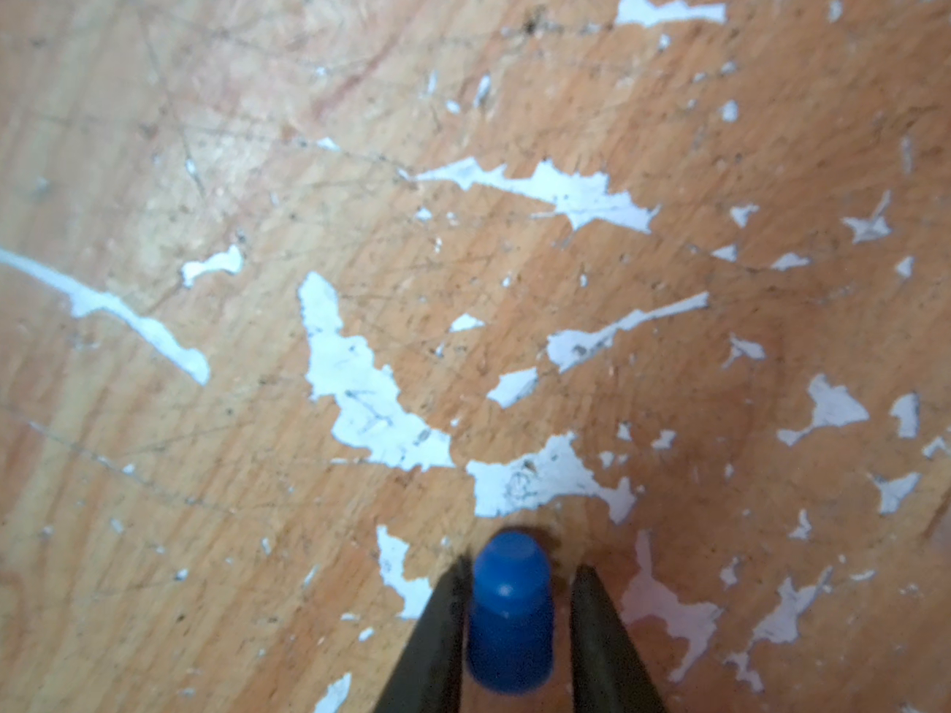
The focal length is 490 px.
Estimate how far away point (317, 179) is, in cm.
7.6
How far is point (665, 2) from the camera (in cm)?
7.3
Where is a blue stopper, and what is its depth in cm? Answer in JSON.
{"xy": [513, 603], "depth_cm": 8.5}
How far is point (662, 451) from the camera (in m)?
0.09
